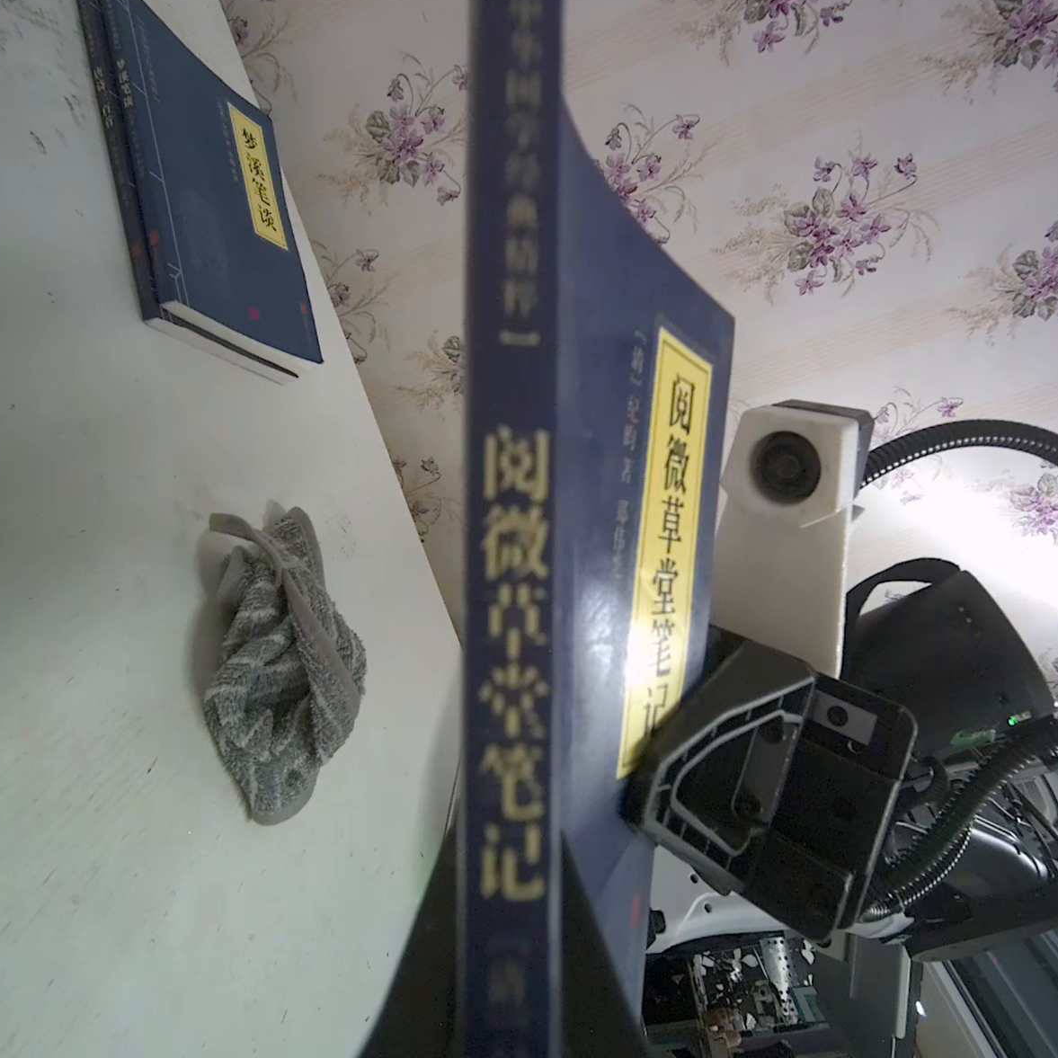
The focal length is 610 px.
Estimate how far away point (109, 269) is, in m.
0.300
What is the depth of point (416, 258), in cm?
64.3
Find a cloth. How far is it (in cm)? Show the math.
Position in the image: (280, 662)
Edges: (280, 821), (291, 508)
Apparent size = sqrt((291 - 280)^2 + (821 - 508)^2) = 313 px
Real size: about 16.7 cm
Distance = focal length * real size / apparent size = 610 * 16.7 / 313 = 32.5 cm
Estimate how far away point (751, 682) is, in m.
0.180
